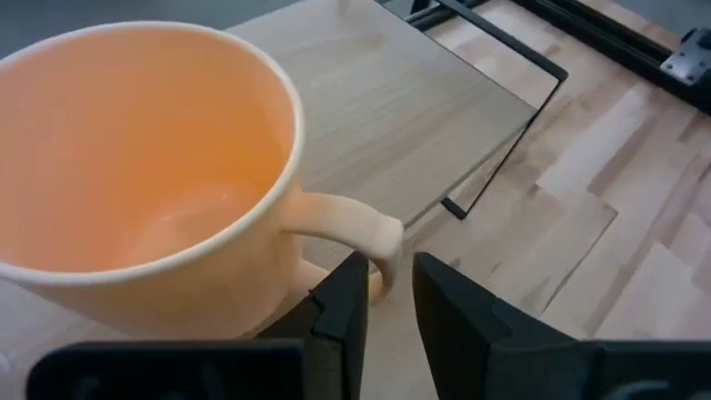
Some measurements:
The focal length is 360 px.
line length the surface at (341, 168) to the surface at (391, 247) (mm): 124
the surface at (504, 220) → the surface at (416, 58) length (mm): 199
the surface at (504, 220) depth (from camera) (mm): 376
